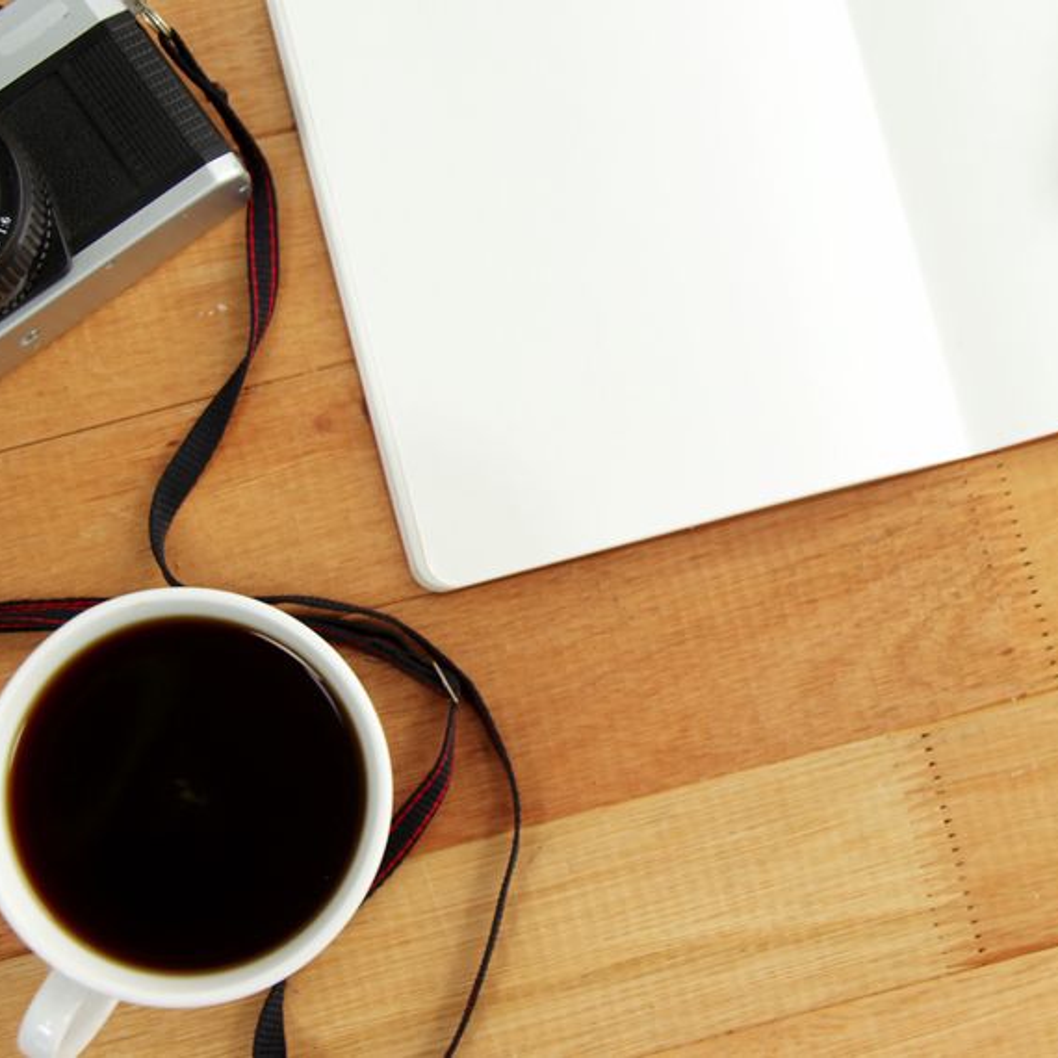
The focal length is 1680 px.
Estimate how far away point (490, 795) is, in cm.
40.8
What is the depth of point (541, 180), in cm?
40.8
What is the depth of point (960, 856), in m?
0.413
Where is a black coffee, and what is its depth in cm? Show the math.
Location: (184, 797)
Edge pixels: (15, 845), (357, 748)
Size in the image = √((357 - 15)² + (845 - 748)²) = 355 px
Physical size ≈ 7.6 cm
Depth = focal length · physical size / size in the image = 1680 · 7.6 / 355 = 36.0 cm
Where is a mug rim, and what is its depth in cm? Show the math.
Location: (2, 836)
Edge pixels: (17, 932), (338, 656)
Size in the image = √((338 - 17)² + (932 - 656)²) = 423 px
Physical size ≈ 8.6 cm
Depth = focal length · physical size / size in the image = 1680 · 8.6 / 423 = 34.2 cm
